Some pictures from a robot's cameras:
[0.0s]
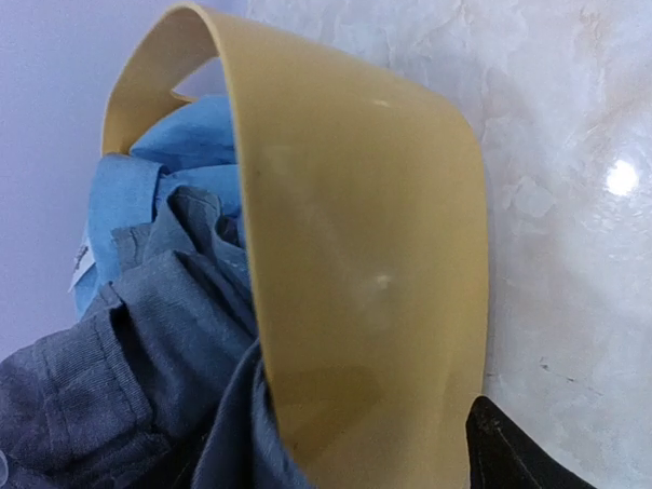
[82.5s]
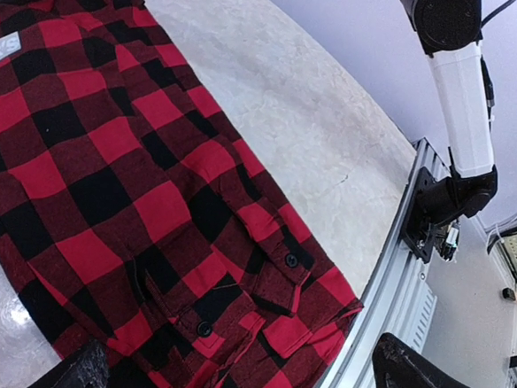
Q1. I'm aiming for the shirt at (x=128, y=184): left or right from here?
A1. Left.

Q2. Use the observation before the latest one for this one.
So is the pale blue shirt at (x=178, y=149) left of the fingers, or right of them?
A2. Left.

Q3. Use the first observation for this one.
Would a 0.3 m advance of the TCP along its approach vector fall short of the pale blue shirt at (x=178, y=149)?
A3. No.

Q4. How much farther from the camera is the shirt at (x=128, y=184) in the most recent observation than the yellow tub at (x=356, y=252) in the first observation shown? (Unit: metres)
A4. 0.144 m.

